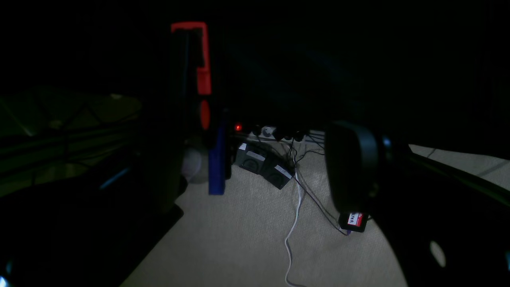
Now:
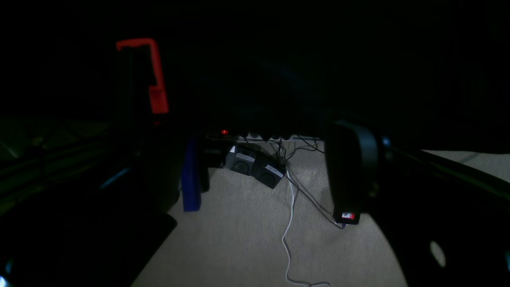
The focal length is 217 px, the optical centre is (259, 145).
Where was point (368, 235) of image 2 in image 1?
[372, 244]
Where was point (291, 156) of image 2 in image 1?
[301, 158]
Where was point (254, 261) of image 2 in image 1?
[255, 260]
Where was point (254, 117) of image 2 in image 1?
[291, 104]
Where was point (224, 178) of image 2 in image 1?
[232, 175]
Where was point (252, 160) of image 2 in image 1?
[262, 159]
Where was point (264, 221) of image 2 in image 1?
[269, 221]
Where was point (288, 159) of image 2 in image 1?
[298, 161]
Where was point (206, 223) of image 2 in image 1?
[211, 218]
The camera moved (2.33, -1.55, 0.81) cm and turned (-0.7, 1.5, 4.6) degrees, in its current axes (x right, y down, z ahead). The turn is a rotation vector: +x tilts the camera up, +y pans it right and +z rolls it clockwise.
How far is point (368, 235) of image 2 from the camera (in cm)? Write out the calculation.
In image 1: (372, 244)
Lens distortion: small
With the camera's turn undone = (372, 244) rotated by (0.7, -1.5, -4.6) degrees = (372, 231)
Shift in x = 372 - 368 = 4 px, too small to triangulate
Estimated depth: about 103.1 cm
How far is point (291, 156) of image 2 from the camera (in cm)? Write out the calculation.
In image 1: (301, 158)
Lens distortion: small
With the camera's turn undone = (301, 158) rotated by (0.7, -1.5, -4.6) degrees = (296, 152)
Shift in x = 296 - 291 = 5 px, too small to triangulate
Estimated depth: about 97.6 cm
